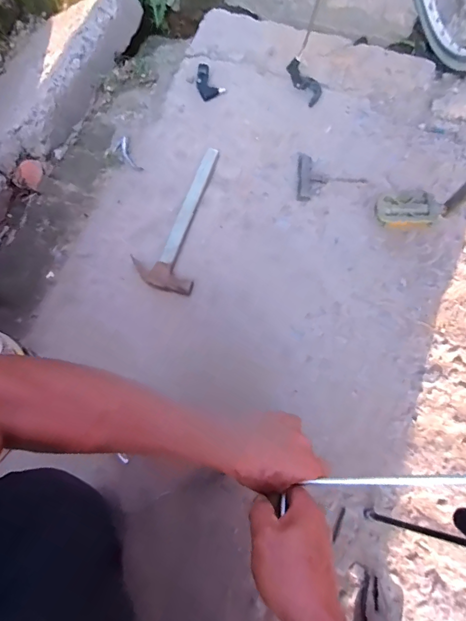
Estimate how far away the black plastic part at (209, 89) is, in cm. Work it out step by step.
Edge pixels: (199, 63), (221, 94)
Actual size parallel to the image plane ≈ 8.6 cm
Apparent size = √((221 − 199)² + (94 − 63)²) = 38 px
Focal length ≈ 370 px
Depth = focal length × actual size ÷ apparent size = 370 × 8.6 ÷ 38 = 83.7 cm
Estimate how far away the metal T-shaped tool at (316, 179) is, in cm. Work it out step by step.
Edge pixels: (298, 154), (367, 182)
Actual size parallel to the image plane ≈ 15.0 cm
Apparent size = √((367 − 298)² + (182 − 154)²) = 74 px
Depth = focal length × actual size ÷ apparent size = 370 × 15.0 ÷ 74 = 75.0 cm
